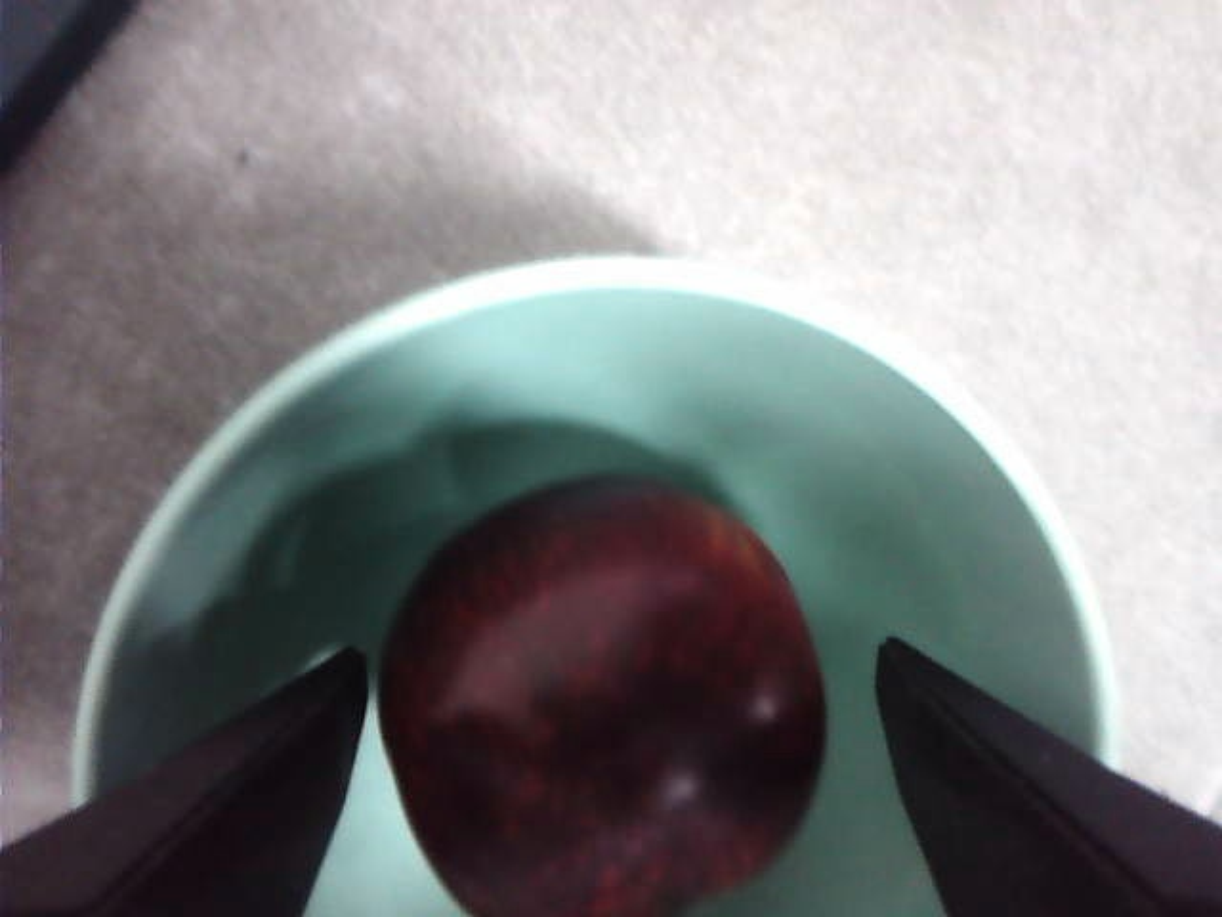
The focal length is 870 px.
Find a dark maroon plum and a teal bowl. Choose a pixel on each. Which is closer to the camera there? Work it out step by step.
Dark maroon plum: pixel (602, 700), depth: about 10.0 cm
Teal bowl: pixel (631, 363), depth: about 12.5 cm
Depths: 10.0 < 12.5
Answer: dark maroon plum
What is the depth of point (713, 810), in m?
0.10
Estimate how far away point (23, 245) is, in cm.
14.2
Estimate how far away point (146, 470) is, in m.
0.15
